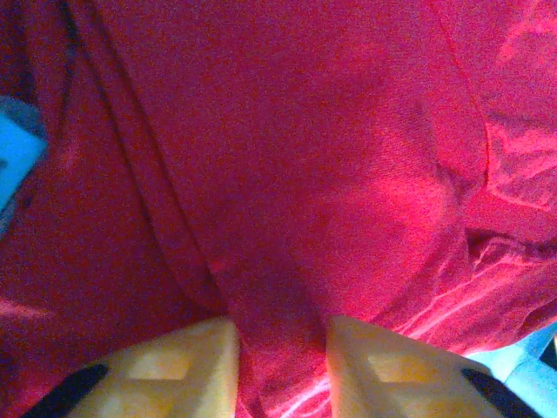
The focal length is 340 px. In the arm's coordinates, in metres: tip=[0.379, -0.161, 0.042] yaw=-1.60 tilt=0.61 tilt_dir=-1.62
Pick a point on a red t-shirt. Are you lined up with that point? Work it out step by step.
Red t-shirt: pixel (287, 174)
Going straight down, the gripper lands at: (276, 325)
Offset right in the image ~ 0.011 m
Offset up in the image ~ 0.039 m
Image right, in the arm's axes = (cos(yaw), sin(yaw)) = (cos(-1.60), sin(-1.60)) = (-0.029, -1.000)
Image up, in the arm's axes = (-sin(yaw), cos(yaw)) = (1.000, -0.029)
Move = offset right * image right + offset up * image up = 0.011 * (-0.029, -1.000) + 0.039 * (1.000, -0.029) = (0.039, -0.012) m
Goal = tip + move = (0.379, -0.161) + (0.039, -0.012) = (0.418, -0.173) m
Distance to move = sqrt(0.039**2 + (-0.012)**2) = 0.041 m
Lined up (within 0.02 m)? 0.041 >= 0.02, so no
